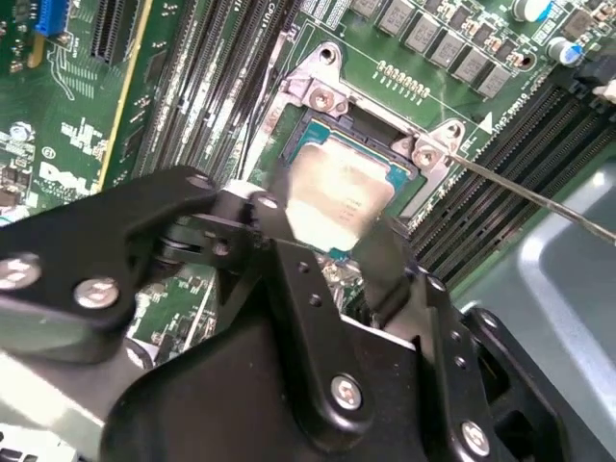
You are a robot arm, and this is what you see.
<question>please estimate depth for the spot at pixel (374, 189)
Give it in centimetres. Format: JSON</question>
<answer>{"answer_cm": 15.3}</answer>
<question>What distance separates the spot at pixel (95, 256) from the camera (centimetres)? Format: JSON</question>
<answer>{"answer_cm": 6.8}</answer>
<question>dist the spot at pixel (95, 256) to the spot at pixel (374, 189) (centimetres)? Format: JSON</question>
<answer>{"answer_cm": 11.0}</answer>
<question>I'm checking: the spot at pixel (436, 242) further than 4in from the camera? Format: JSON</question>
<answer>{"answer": true}</answer>
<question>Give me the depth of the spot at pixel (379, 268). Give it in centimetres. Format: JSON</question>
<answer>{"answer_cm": 13.4}</answer>
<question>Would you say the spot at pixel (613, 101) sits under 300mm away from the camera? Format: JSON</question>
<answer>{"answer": true}</answer>
